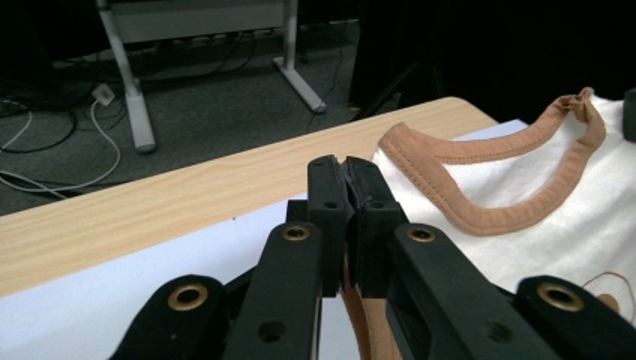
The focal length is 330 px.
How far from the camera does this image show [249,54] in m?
1.813

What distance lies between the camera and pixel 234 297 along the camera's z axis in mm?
69

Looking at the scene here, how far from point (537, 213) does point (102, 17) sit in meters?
1.442

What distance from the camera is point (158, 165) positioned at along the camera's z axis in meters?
1.175

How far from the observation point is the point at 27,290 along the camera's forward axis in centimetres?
22.4

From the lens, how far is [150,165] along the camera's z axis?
3.842ft

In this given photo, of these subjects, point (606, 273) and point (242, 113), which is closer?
point (606, 273)

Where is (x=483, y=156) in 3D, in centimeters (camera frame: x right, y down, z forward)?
(8.5, -1.2, 16.7)

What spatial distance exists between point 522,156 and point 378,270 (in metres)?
0.137

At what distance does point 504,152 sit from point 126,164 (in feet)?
4.160

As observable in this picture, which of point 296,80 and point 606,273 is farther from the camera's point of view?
point 296,80

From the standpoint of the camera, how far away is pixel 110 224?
0.948 ft

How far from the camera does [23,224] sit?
28.1 cm

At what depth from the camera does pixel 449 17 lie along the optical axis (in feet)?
3.532

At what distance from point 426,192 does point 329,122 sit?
1.357 metres

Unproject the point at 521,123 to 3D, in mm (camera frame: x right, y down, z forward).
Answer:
(270, -75, 430)

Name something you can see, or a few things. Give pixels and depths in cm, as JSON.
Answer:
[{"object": "white bodysuit", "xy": [527, 218], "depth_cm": 16.3}]

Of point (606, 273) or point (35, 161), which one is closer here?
point (606, 273)
